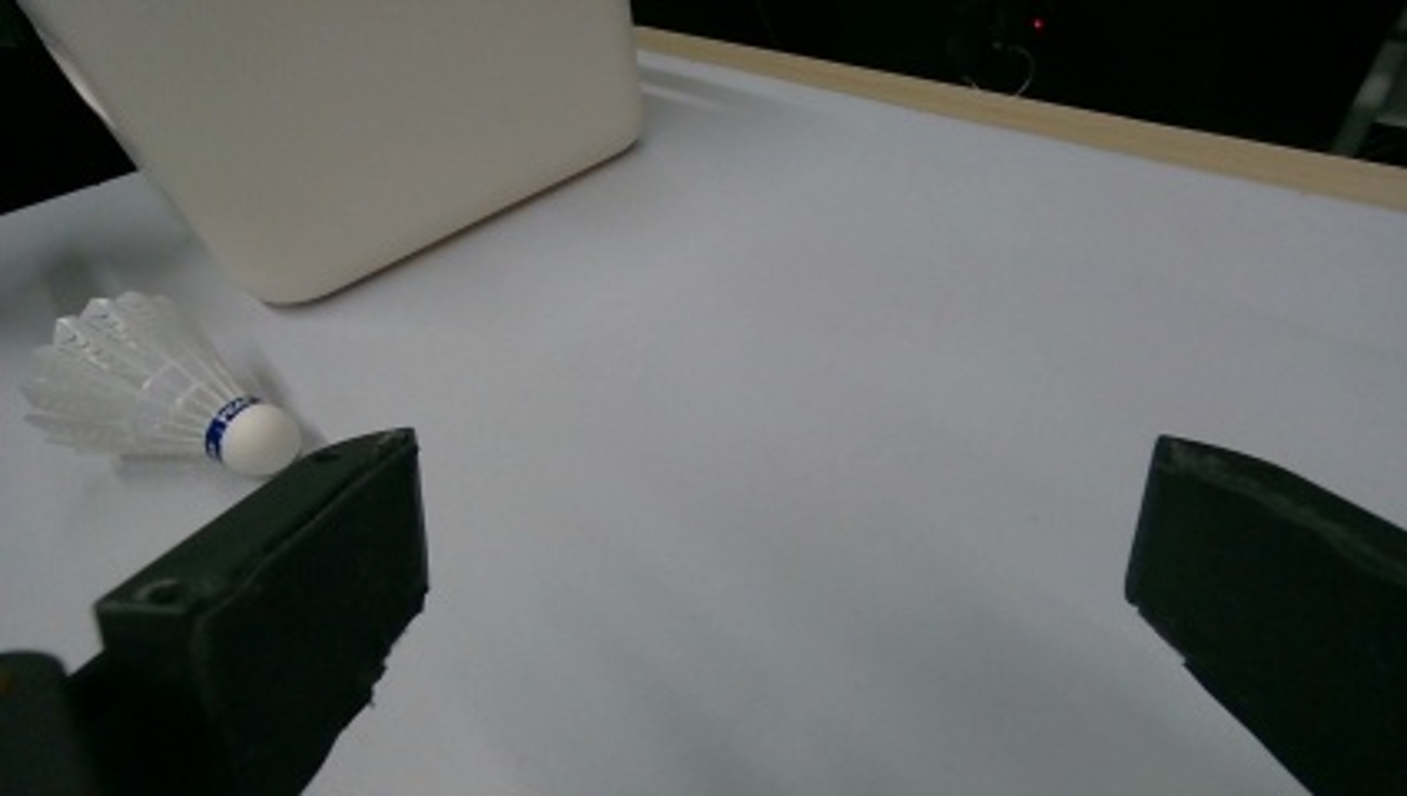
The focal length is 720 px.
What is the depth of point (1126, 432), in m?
0.227
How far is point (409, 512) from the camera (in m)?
0.075
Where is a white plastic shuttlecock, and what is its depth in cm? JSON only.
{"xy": [134, 393], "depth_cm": 24.6}
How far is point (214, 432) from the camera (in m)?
0.249
